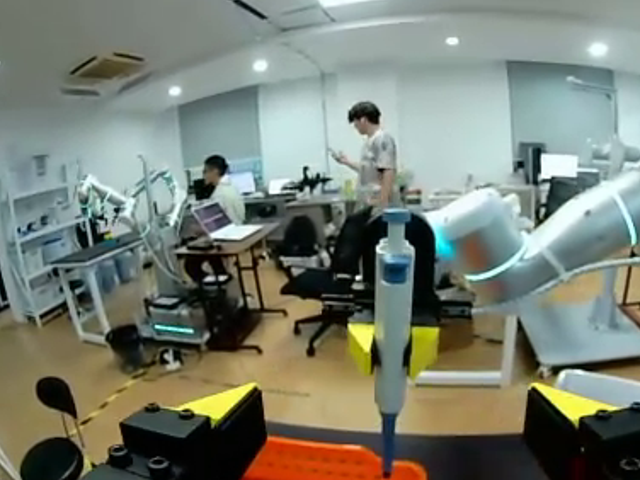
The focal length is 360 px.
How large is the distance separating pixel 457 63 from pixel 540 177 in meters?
1.968

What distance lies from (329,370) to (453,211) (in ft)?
5.810

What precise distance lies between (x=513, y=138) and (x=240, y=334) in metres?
4.250

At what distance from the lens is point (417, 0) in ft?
8.822

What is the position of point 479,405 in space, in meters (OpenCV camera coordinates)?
(0.746, 0.813, 1.499)

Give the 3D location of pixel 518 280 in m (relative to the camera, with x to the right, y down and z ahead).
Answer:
(0.255, 0.051, 0.416)

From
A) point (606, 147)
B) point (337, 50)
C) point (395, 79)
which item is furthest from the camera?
point (395, 79)

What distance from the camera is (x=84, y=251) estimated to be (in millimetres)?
2829

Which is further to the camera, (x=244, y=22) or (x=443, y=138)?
(x=443, y=138)

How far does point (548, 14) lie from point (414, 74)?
7.352ft

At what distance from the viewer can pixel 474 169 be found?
4.623m

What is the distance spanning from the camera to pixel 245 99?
5437 millimetres

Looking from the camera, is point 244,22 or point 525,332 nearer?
point 525,332

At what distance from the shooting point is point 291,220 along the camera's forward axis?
3838 mm

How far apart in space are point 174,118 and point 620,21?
266.64 inches

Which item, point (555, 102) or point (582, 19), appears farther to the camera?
point (555, 102)

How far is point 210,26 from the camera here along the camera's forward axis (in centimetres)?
291.6

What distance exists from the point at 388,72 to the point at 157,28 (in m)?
3.072

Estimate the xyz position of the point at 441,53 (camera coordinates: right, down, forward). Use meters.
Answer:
(1.474, -2.470, 4.084)

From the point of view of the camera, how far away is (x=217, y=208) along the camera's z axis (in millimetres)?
2672

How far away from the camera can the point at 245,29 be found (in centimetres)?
319.4

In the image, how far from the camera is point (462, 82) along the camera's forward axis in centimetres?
439.2

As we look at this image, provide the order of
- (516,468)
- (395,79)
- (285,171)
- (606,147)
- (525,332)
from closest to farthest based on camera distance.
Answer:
(516,468), (606,147), (525,332), (395,79), (285,171)
